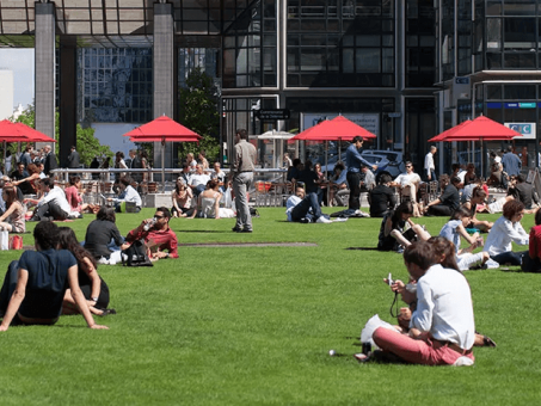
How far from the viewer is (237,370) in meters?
9.01

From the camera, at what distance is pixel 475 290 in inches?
581

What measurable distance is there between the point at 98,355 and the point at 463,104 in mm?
42425

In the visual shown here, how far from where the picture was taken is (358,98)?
2339 inches

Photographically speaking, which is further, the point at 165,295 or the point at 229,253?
the point at 229,253

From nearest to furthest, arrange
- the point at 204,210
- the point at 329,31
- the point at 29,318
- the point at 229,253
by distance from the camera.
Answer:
1. the point at 29,318
2. the point at 229,253
3. the point at 204,210
4. the point at 329,31

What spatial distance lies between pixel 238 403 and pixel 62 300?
4047mm

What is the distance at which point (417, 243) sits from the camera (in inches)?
368

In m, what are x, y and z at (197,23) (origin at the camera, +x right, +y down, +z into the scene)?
(-3.50, -8.64, 60.93)

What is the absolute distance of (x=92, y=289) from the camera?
12.2m

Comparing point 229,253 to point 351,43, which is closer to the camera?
point 229,253

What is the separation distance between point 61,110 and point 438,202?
39123mm

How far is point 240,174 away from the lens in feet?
81.3

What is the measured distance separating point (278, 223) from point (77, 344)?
18483 millimetres

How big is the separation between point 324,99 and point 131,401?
5176cm

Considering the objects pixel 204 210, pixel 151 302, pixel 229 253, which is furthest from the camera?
pixel 204 210

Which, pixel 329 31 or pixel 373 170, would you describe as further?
pixel 329 31

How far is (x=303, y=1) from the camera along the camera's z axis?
2291 inches

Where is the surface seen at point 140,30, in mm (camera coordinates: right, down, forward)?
(-6362, -8436, 61919)

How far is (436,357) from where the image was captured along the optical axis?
9.16 m

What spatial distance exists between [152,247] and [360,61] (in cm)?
4167

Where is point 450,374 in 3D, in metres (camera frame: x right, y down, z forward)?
(1.26, 1.20, 8.89)

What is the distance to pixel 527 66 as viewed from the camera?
47984 mm
